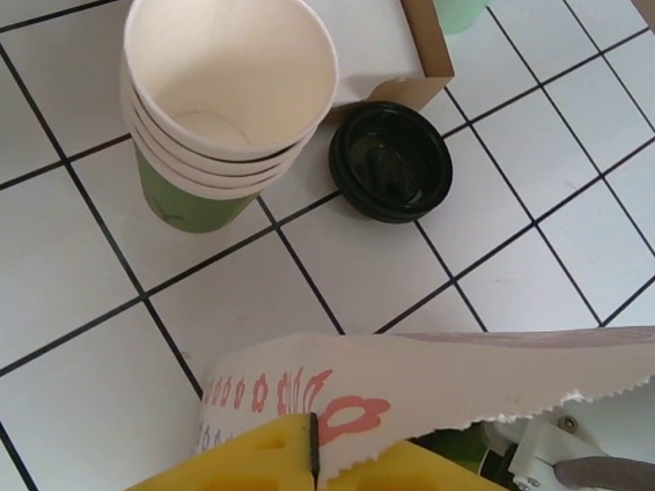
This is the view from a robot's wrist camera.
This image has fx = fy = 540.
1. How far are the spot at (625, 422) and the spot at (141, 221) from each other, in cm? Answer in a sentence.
The vector from the spot at (625, 422) to the spot at (141, 221) has a length of 28.1 cm.
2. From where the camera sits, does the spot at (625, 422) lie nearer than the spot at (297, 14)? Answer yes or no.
yes
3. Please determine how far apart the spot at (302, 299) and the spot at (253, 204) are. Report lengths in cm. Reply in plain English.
Straight-line distance, the spot at (302, 299) to the spot at (253, 204): 7.3 cm.
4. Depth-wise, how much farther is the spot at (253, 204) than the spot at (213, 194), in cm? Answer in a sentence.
The spot at (253, 204) sits deeper in the scene than the spot at (213, 194), by 11.7 cm.
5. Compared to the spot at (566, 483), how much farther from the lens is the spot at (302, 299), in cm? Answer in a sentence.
The spot at (302, 299) is more remote from the camera than the spot at (566, 483) by 20.7 cm.
